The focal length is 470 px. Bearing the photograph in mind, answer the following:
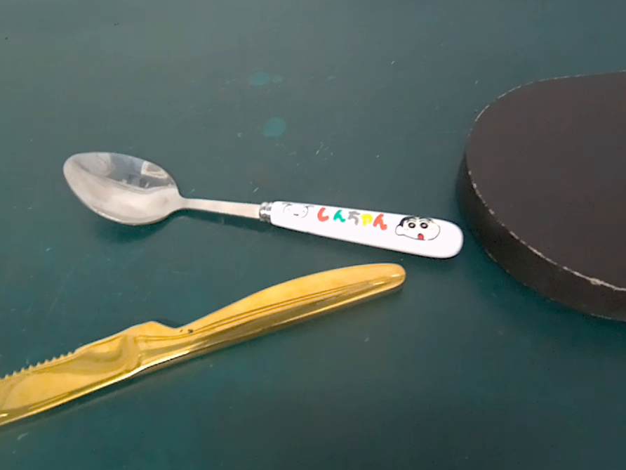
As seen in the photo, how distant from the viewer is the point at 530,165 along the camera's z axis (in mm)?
243

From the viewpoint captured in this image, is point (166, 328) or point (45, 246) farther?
point (45, 246)

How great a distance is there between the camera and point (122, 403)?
0.574 feet

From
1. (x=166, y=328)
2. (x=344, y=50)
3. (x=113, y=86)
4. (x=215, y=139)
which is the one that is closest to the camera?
(x=166, y=328)

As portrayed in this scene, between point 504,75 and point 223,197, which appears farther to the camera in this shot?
point 504,75

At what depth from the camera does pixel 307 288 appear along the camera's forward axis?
0.679 ft

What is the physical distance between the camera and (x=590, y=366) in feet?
0.646

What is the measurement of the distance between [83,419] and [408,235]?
157 millimetres

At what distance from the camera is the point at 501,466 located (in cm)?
17.0

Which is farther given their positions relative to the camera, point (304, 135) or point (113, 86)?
point (113, 86)

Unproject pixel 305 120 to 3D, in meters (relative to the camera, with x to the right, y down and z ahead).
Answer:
(-0.006, -0.062, 0.291)

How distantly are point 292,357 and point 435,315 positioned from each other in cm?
6.4

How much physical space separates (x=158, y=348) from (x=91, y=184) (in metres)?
0.088

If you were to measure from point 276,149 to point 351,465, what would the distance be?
16.7cm

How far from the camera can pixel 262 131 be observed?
0.931 feet

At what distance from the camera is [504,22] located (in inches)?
14.35

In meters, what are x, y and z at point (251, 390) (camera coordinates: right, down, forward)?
(-0.025, 0.058, 0.182)

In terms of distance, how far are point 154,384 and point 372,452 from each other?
0.289ft

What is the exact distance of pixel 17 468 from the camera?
156 mm

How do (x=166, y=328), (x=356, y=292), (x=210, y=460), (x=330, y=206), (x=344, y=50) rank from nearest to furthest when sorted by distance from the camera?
(x=210, y=460)
(x=166, y=328)
(x=356, y=292)
(x=330, y=206)
(x=344, y=50)

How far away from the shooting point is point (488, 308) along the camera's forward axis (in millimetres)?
213

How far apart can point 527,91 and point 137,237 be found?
0.220 m

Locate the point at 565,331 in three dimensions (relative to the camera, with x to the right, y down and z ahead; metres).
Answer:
(0.103, 0.038, 0.207)
